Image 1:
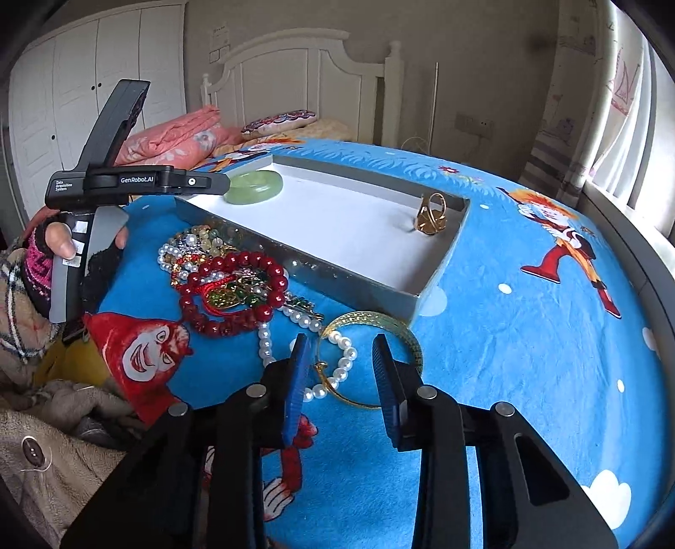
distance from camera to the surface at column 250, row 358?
5.6 inches
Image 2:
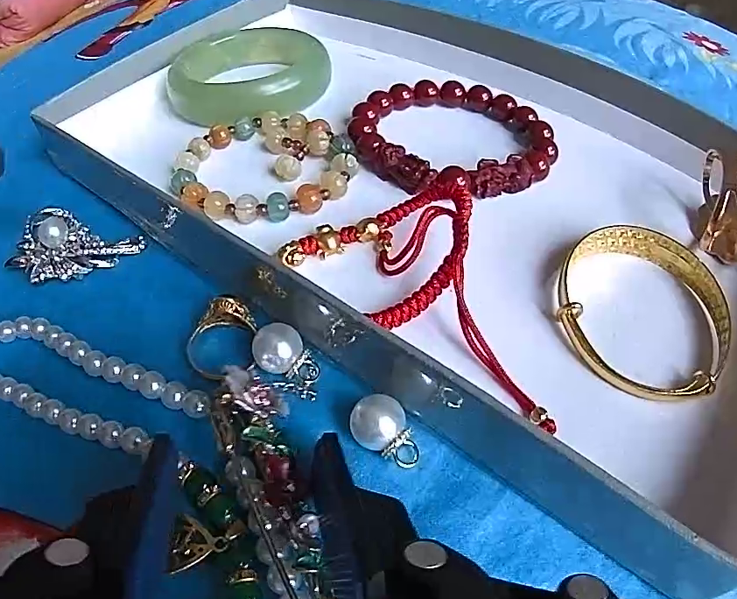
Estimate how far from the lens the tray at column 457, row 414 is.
4.7 inches
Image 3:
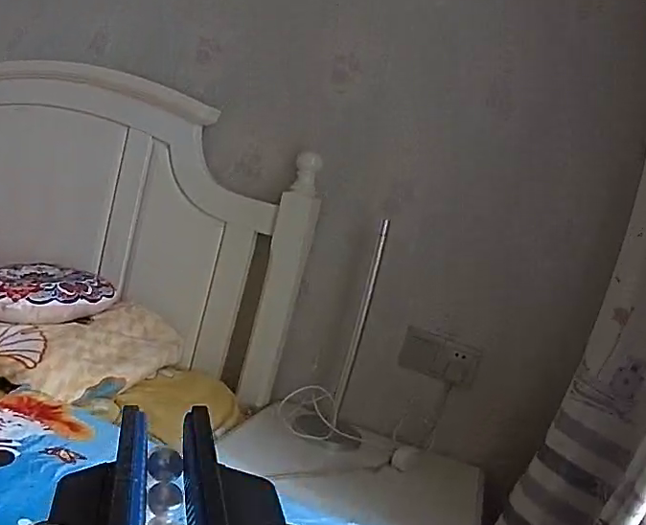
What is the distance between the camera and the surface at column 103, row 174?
56.7 inches
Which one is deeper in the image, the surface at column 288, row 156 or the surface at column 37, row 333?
the surface at column 288, row 156
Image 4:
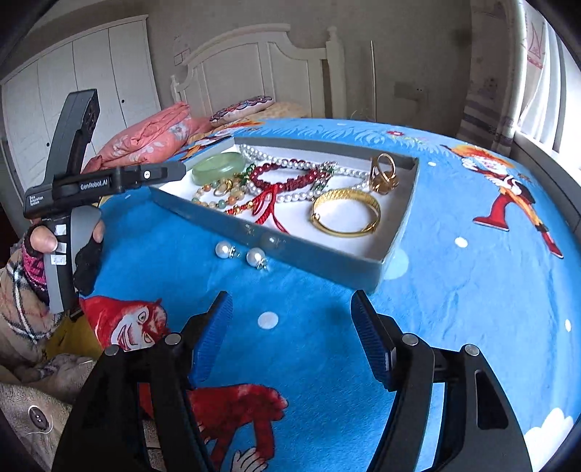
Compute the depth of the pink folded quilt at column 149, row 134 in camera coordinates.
36.1 inches
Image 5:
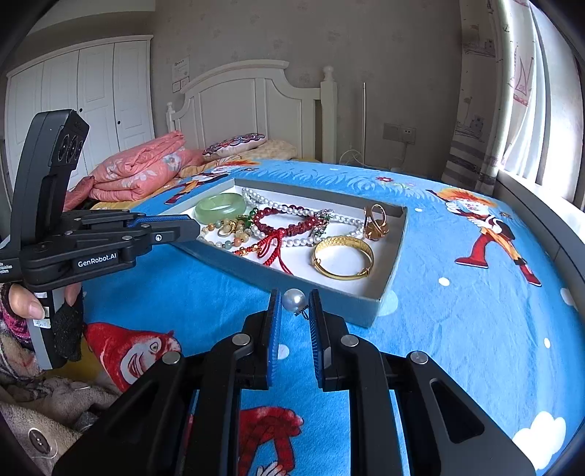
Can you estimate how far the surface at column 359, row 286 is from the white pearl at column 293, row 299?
3.5 inches
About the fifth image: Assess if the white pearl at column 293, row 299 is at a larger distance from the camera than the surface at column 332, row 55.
no
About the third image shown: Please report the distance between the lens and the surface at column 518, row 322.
48.3 inches
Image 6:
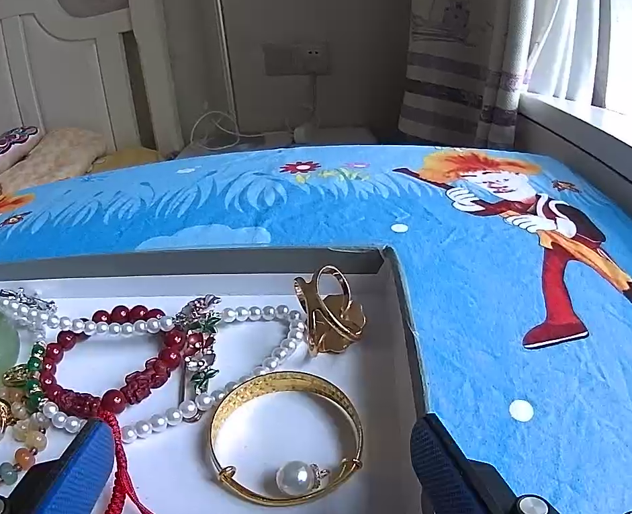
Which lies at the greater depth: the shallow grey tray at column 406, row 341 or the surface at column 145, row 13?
the surface at column 145, row 13
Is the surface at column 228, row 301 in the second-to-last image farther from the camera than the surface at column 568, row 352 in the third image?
no
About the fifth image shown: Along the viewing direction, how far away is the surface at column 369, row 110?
39.2 inches
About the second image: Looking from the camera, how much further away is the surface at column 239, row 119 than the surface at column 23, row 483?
3.5 inches
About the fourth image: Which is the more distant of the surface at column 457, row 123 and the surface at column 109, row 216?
the surface at column 457, row 123
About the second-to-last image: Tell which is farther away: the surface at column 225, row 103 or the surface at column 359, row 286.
the surface at column 225, row 103
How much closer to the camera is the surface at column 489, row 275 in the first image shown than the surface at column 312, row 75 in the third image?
44.7 inches
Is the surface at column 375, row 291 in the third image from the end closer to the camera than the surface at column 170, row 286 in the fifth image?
yes
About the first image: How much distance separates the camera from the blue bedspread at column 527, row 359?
5.3 inches
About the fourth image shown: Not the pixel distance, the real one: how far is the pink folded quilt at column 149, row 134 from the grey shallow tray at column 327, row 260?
49.0 inches
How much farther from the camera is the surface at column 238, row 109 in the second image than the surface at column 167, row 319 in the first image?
2.0 inches
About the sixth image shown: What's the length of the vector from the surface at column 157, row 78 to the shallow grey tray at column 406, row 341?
43.3 inches
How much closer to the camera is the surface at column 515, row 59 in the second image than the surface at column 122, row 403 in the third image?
33.7 inches
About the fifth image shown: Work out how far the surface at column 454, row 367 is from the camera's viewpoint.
4.4 inches
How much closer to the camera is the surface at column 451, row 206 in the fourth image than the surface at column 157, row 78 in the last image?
32.3 inches
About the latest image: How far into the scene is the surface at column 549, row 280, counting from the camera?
9.8 inches
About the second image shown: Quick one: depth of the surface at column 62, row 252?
6.8 inches
